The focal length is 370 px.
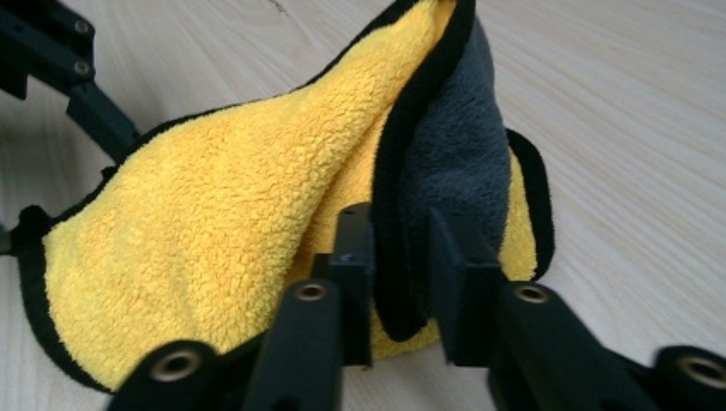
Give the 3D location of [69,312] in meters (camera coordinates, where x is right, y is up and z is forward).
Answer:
(-0.084, -0.031, 0.106)

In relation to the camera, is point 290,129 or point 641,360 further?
point 641,360

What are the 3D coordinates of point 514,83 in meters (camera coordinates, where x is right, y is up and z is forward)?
(0.097, 0.078, 0.237)

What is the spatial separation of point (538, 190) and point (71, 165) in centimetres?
24.9

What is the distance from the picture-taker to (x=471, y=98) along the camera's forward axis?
0.089 m

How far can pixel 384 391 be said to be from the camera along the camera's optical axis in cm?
13.4

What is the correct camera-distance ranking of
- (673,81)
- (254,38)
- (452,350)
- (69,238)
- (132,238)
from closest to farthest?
(452,350), (132,238), (69,238), (673,81), (254,38)

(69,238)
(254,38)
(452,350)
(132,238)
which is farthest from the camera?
(254,38)

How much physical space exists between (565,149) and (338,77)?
6.22 inches

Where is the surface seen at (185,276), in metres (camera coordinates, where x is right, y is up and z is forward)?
(-0.045, -0.018, 0.094)

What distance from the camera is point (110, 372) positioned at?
0.099 meters

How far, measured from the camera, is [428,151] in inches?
3.55

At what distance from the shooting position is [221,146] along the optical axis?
0.108m

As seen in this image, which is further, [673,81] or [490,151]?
[673,81]

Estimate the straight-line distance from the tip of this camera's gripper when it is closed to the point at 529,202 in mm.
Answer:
88

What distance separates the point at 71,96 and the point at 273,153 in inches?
5.18

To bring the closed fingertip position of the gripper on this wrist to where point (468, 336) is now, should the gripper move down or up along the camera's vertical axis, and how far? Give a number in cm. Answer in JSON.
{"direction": "down", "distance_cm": 1.9}

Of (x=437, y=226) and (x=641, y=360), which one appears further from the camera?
(x=641, y=360)

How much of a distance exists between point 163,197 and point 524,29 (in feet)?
0.909

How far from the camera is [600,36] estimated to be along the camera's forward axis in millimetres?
266

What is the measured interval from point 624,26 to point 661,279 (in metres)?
0.213

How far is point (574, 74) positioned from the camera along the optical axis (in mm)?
240

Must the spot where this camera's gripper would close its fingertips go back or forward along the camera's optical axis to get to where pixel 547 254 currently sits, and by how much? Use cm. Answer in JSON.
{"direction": "forward", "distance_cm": 4.6}

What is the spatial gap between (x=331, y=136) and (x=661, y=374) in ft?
0.246

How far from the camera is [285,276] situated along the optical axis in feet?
0.325

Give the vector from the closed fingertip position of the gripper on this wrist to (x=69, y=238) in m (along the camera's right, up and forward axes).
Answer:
(-0.107, -0.005, 0.012)

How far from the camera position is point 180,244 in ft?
0.316
